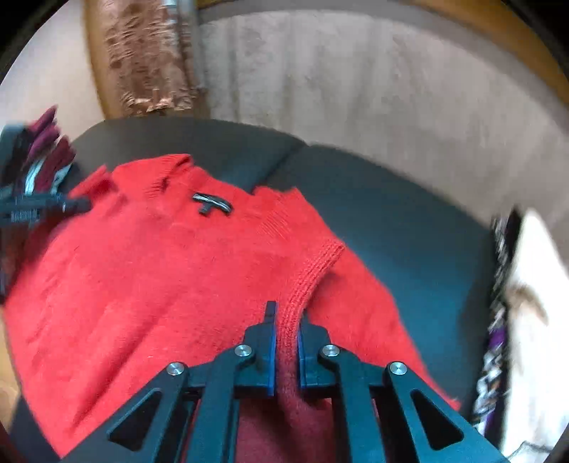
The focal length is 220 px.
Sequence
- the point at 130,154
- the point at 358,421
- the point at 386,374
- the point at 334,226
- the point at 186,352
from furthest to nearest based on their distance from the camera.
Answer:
the point at 130,154
the point at 334,226
the point at 186,352
the point at 386,374
the point at 358,421

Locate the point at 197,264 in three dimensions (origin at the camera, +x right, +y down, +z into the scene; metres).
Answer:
(-0.065, 0.015, 0.156)

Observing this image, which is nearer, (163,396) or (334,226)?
(163,396)

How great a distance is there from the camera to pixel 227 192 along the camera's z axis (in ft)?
0.740

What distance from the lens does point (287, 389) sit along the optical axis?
0.253ft

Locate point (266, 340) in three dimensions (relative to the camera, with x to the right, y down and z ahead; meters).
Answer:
(-0.007, 0.039, 0.083)

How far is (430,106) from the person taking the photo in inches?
11.51

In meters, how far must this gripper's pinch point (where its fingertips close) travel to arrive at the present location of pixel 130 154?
0.448

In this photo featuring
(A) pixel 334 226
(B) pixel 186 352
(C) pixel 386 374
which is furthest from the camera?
(A) pixel 334 226

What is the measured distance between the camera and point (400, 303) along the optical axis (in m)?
0.185

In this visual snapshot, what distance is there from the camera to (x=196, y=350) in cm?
11.0

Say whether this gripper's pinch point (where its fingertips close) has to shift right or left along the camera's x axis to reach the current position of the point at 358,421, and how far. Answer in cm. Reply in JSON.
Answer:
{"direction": "right", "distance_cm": 1.9}

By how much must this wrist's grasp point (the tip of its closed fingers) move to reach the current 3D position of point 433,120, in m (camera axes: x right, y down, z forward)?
(0.303, -0.285, 0.179)

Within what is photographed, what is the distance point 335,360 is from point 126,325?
0.131m

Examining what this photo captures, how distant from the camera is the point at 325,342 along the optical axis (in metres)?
0.083

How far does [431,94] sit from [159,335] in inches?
21.01

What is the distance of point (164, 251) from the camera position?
16.0cm

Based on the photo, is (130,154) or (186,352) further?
(130,154)

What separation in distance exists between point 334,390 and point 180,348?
3.66 inches

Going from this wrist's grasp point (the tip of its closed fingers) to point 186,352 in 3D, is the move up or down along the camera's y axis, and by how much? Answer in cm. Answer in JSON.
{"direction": "down", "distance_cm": 2.8}

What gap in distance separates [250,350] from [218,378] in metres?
0.018

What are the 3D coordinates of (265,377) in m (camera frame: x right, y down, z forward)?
(-0.006, 0.046, 0.065)

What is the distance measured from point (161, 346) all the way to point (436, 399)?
0.142 metres

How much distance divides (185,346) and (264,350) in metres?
0.064

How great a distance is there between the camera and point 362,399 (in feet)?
0.160

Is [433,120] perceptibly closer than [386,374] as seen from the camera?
No

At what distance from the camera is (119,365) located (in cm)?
9.5
